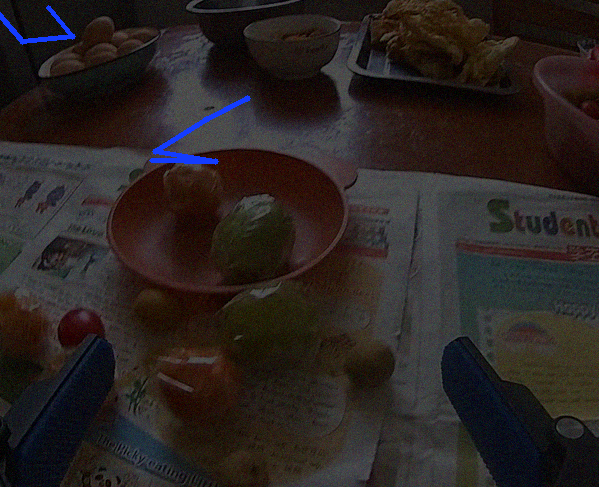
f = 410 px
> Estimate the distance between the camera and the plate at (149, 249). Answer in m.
0.258
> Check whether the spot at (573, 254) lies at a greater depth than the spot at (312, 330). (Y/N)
Y
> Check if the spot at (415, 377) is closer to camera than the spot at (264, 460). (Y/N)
N
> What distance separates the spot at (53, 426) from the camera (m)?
0.072
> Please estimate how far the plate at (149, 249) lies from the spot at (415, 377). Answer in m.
0.182
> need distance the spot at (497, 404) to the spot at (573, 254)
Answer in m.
0.218
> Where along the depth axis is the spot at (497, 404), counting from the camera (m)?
0.081
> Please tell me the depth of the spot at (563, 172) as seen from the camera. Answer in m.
0.311
